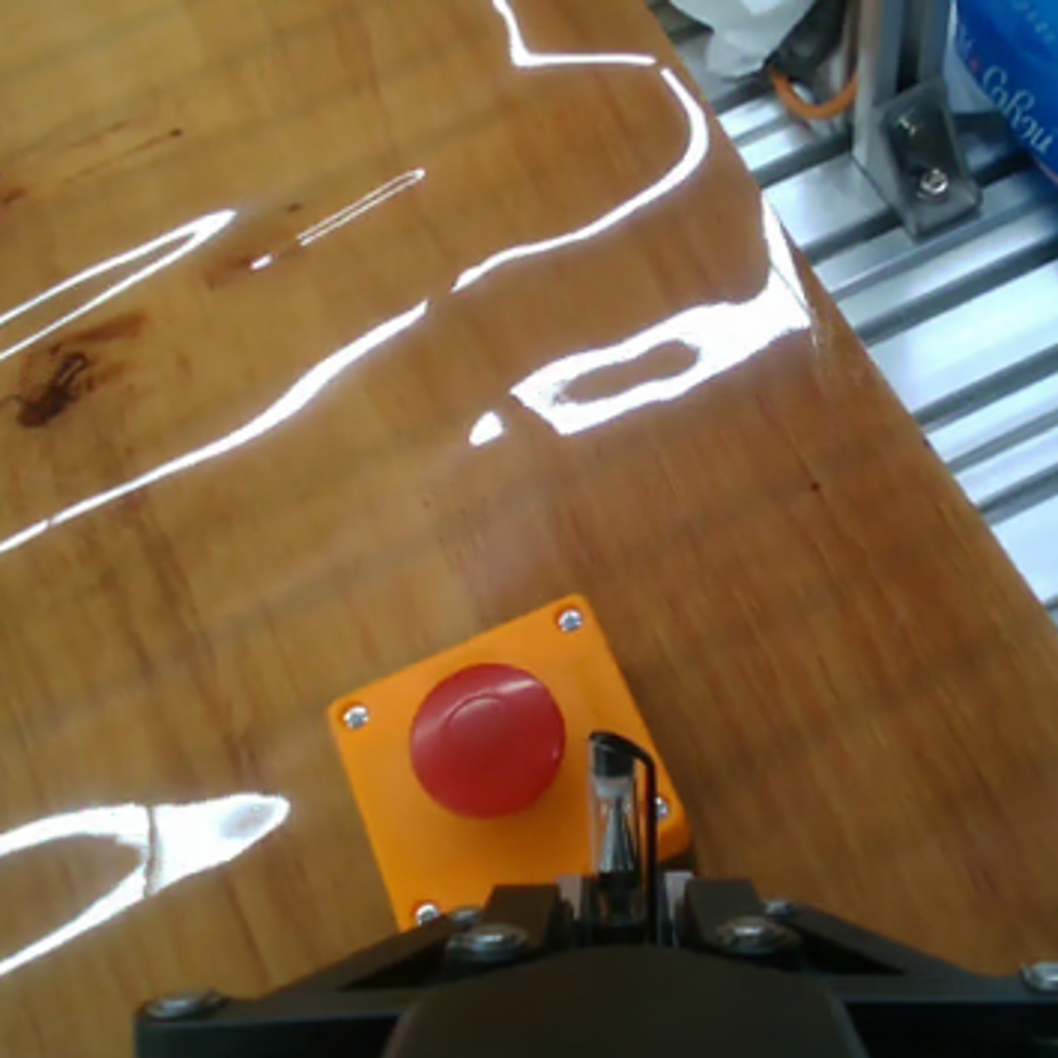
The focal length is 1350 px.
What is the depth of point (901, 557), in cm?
43.9
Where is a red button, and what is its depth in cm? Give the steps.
Pixel: (488, 730)
Opposite edges: (431, 796), (543, 684)
Apparent span = sqrt((543 - 431)**2 + (796 - 684)**2) = 158 px
Actual span ~ 3.9 cm
Depth = focal length * actual span / apparent span = 1350 * 3.9 / 158 = 33.3 cm
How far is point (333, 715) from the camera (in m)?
0.37
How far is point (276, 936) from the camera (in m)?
0.41
